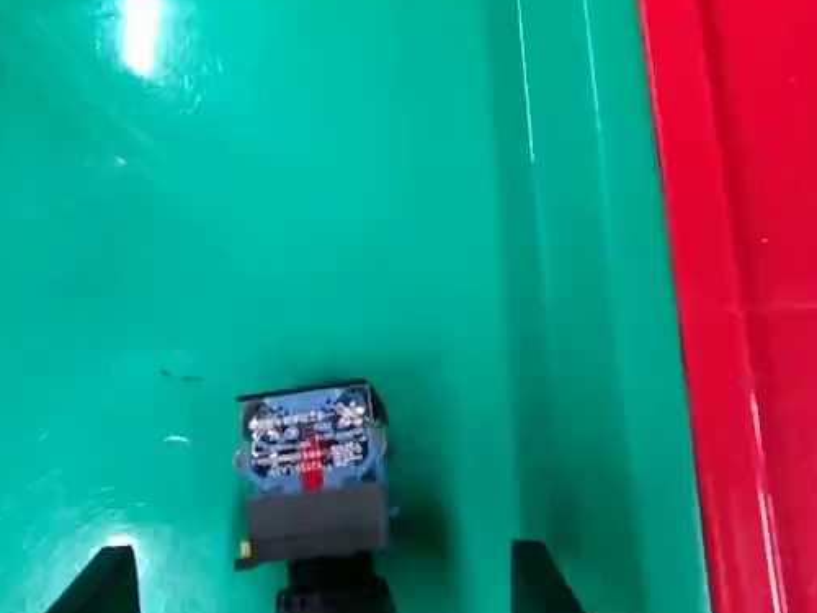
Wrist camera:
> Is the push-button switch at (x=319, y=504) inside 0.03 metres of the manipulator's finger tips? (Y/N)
Y
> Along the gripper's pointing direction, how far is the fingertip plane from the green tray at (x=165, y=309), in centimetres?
4.3 centimetres
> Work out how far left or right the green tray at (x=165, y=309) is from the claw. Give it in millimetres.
52 millimetres to the left
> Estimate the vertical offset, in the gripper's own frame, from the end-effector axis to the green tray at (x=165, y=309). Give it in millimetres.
55 millimetres up
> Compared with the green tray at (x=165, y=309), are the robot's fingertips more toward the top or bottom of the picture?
bottom
